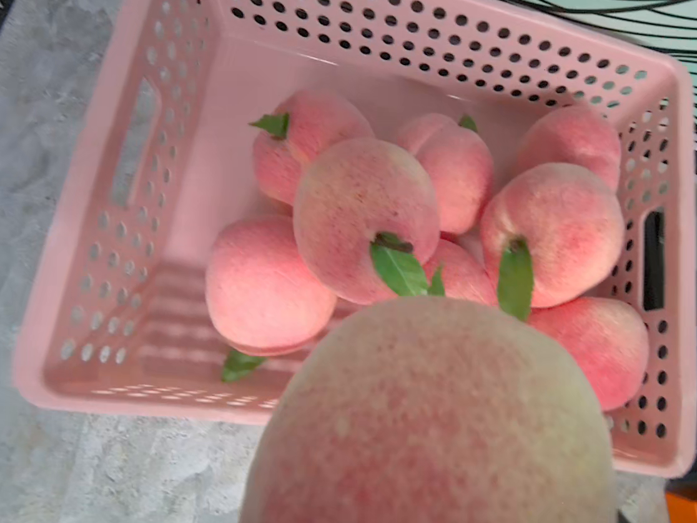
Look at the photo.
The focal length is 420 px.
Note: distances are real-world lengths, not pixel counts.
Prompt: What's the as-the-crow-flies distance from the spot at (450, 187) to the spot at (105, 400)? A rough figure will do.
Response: Around 8 inches.

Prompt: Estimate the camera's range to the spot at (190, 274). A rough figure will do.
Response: Looks like 12 inches.

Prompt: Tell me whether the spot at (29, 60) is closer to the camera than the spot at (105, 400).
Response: no

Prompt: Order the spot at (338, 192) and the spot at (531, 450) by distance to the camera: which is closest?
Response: The spot at (531, 450) is nearer.

